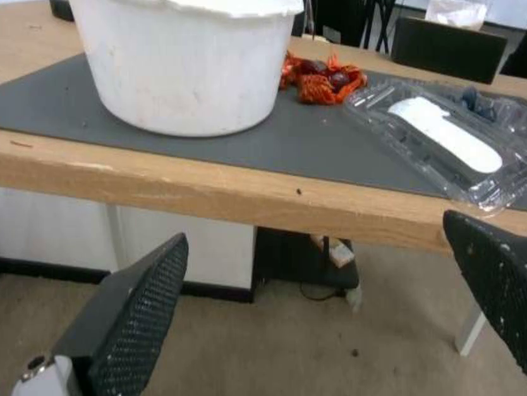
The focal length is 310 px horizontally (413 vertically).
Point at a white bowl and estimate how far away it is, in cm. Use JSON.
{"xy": [181, 50], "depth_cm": 23.3}
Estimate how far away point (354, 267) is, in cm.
127.3
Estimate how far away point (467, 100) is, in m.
0.410
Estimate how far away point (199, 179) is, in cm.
23.5
